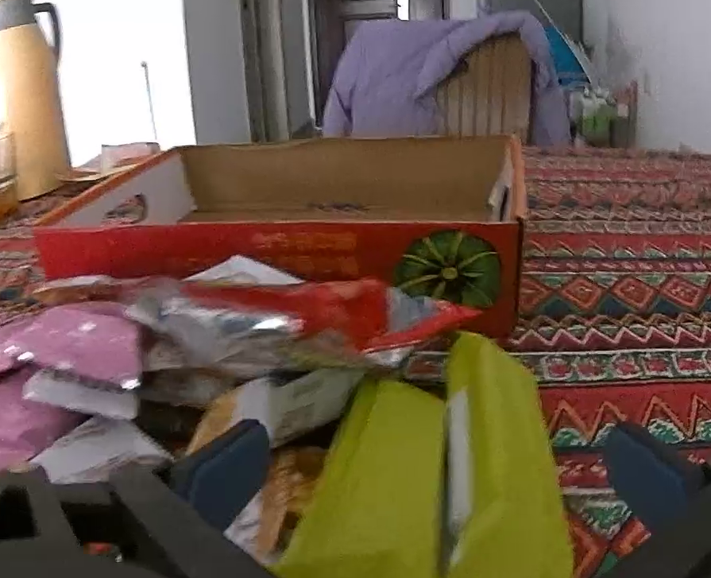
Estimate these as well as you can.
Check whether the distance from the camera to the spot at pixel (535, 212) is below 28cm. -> no
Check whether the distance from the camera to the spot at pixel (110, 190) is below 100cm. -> yes
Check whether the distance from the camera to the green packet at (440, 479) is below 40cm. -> yes
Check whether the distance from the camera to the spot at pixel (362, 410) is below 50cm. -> yes
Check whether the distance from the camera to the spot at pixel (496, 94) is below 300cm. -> yes
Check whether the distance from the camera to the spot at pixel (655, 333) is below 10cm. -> no
